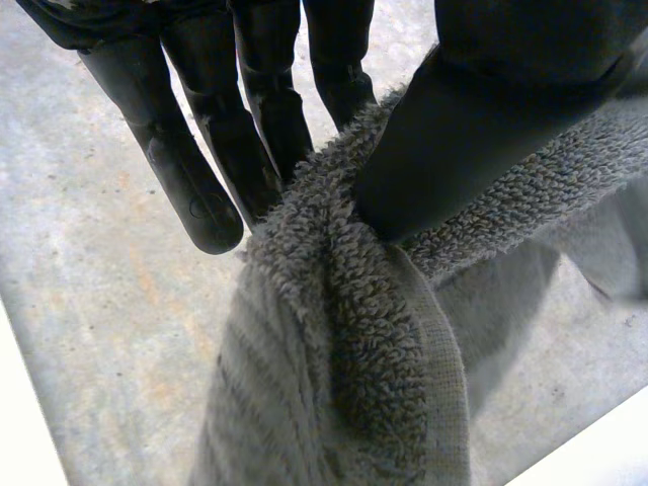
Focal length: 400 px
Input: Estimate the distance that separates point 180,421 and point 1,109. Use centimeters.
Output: 65.7 centimeters
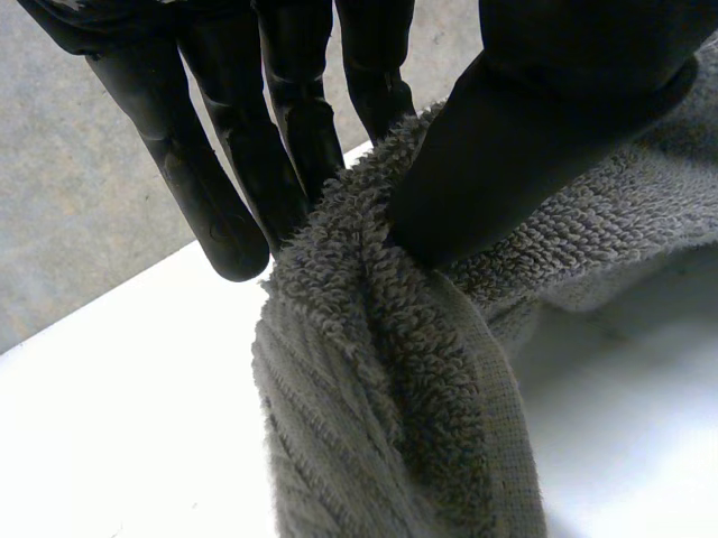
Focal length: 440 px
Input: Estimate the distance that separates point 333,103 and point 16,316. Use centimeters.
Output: 63.3 centimeters
